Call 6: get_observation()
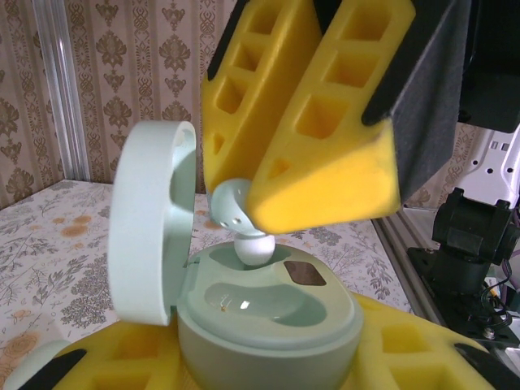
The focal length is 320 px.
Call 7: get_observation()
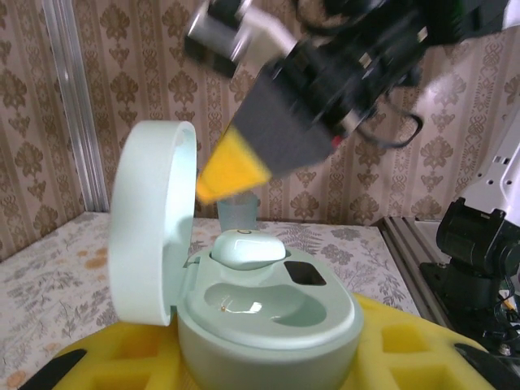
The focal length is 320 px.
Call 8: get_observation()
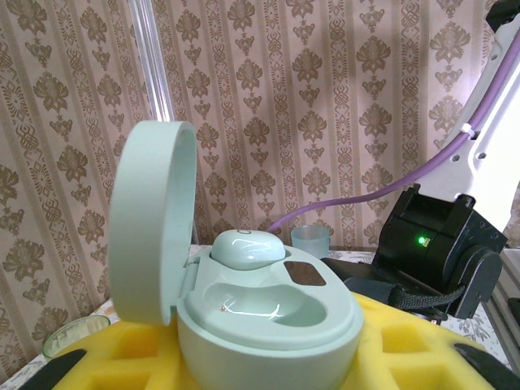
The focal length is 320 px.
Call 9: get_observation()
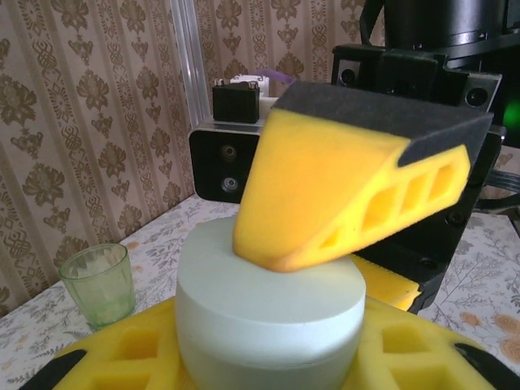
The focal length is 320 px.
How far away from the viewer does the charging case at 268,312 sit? About 2.1 inches.
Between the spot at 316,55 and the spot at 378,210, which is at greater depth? The spot at 316,55.
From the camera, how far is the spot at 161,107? About 29.6 inches.
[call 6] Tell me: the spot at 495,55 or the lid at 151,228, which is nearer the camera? The lid at 151,228.
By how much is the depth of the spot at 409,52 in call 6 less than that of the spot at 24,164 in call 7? 22.3 inches.
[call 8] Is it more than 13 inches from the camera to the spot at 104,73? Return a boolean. True
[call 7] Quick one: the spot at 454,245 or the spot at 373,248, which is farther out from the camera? The spot at 373,248.
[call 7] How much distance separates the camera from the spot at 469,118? About 26.0 inches.
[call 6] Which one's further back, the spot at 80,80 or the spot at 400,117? The spot at 80,80.
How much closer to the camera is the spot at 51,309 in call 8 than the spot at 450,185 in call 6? 5.5 inches.
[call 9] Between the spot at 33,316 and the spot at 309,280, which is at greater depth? The spot at 33,316.
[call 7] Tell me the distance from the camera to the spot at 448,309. About 17.2 inches.
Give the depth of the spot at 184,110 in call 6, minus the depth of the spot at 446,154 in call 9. 25.3 inches.
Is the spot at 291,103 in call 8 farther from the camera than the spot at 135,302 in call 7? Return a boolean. True
